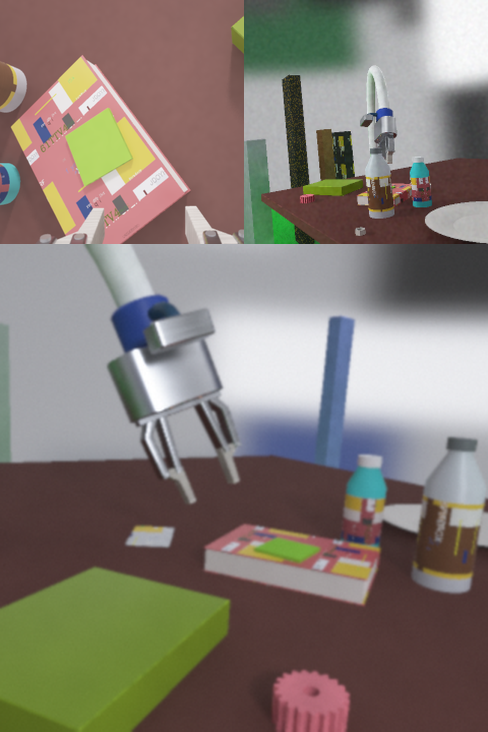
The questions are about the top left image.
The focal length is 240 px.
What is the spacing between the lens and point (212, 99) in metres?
0.223

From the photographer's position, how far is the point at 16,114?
0.334 meters

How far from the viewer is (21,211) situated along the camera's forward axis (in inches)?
11.97

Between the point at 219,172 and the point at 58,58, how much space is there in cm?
23.2

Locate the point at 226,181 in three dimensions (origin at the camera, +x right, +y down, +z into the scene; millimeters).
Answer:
(92, 52, 207)

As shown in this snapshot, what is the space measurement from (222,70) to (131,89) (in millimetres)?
95

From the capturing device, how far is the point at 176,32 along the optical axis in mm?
250

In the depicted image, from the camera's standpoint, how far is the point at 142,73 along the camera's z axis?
0.261 meters

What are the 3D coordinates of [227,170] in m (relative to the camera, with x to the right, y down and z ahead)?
(0.094, 0.043, 0.208)

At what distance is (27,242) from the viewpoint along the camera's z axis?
0.961 feet

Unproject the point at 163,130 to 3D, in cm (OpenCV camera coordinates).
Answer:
(4.1, 0.9, 24.0)

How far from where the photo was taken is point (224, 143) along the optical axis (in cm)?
21.2

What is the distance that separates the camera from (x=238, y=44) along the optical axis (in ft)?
0.692

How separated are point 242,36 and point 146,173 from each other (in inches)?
5.51

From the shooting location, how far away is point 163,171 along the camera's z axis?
207 millimetres
